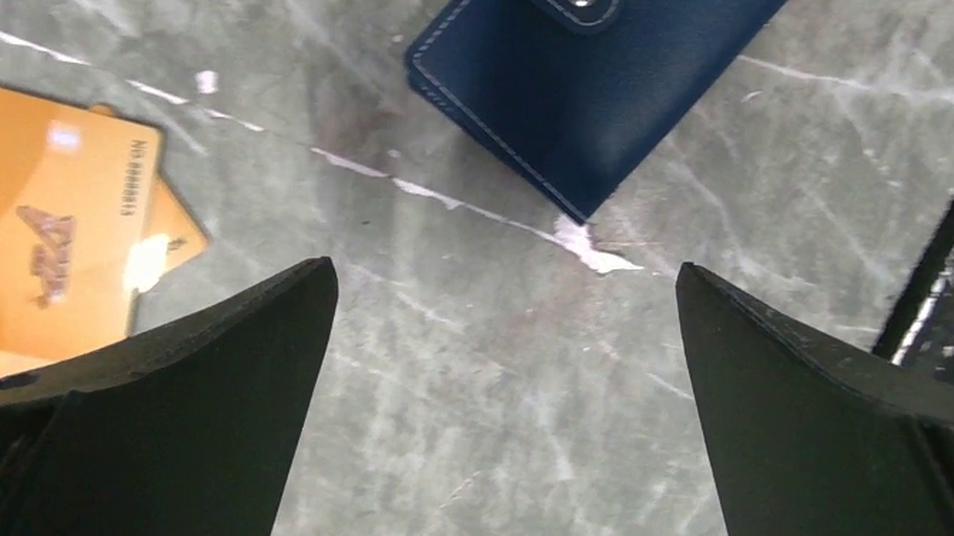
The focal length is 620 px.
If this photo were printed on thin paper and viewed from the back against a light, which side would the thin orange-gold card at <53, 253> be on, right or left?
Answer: right
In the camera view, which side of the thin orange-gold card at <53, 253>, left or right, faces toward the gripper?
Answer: right
